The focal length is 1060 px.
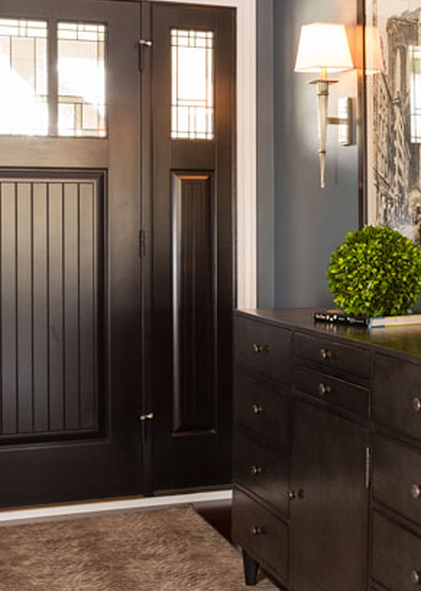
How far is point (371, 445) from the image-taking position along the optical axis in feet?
8.66

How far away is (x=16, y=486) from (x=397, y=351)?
8.23ft

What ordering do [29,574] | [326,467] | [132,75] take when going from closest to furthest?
1. [326,467]
2. [29,574]
3. [132,75]

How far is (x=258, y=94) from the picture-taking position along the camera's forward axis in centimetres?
470

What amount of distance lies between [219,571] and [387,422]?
1463mm

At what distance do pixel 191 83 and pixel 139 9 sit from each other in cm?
38

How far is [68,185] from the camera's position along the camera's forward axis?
14.9 feet

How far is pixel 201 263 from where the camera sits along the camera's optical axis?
4.72m

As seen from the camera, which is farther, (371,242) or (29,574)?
(29,574)

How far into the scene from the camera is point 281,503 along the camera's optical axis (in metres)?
3.25

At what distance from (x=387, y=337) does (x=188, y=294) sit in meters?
2.01

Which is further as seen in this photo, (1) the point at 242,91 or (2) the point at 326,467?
(1) the point at 242,91

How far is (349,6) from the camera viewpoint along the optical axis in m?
3.94

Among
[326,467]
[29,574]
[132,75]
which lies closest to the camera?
[326,467]

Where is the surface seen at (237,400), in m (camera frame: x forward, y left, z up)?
(3.61, -0.10, -0.36)

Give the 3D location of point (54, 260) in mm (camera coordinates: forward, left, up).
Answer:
(4530, 653, 147)

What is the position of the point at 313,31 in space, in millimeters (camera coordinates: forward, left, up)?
(3830, -376, 970)

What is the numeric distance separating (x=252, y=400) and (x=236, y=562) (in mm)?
753

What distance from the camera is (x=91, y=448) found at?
15.2 feet

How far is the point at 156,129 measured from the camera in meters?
4.61

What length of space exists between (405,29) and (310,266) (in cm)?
122

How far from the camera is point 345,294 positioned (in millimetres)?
3049

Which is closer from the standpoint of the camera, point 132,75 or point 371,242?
point 371,242
